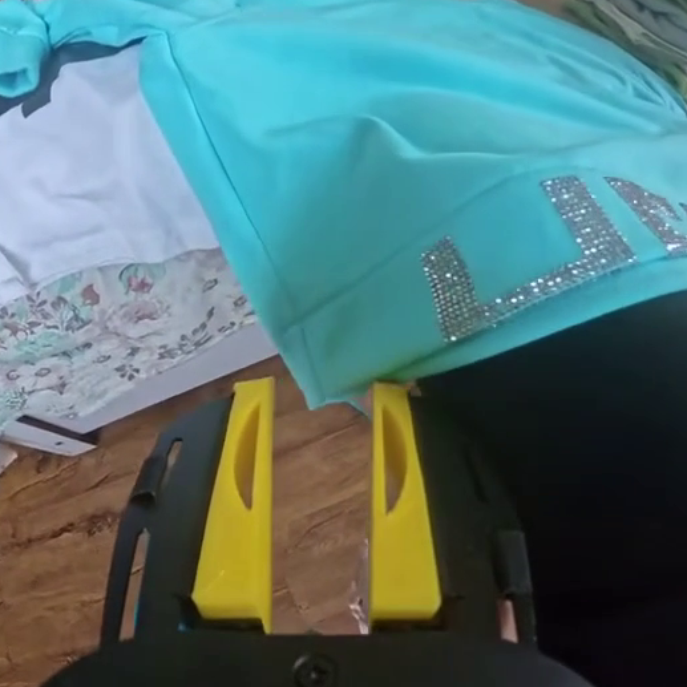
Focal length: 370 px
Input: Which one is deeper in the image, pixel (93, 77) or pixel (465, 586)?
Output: pixel (93, 77)
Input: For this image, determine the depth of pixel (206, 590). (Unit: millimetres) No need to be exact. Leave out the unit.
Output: 57
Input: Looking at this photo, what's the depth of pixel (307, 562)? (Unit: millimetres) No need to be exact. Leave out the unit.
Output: 752
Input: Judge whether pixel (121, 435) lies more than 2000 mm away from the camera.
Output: No.
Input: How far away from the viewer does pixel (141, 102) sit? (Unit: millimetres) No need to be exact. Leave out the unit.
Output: 221
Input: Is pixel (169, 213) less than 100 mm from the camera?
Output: No.
